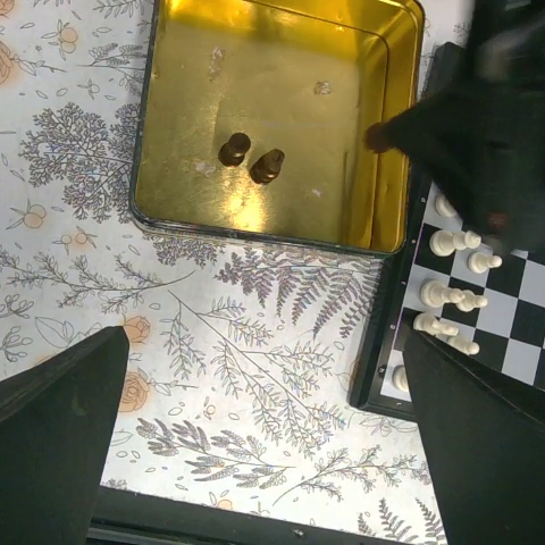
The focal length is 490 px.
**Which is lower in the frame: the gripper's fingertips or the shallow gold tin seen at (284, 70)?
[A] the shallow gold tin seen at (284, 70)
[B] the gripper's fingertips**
B

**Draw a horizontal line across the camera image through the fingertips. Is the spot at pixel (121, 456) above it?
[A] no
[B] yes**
A

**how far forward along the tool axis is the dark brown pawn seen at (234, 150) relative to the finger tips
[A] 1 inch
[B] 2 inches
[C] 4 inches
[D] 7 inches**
D

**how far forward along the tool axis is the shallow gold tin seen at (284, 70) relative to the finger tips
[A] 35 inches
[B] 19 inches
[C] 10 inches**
C

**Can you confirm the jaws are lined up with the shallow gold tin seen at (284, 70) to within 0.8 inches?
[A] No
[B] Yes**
A

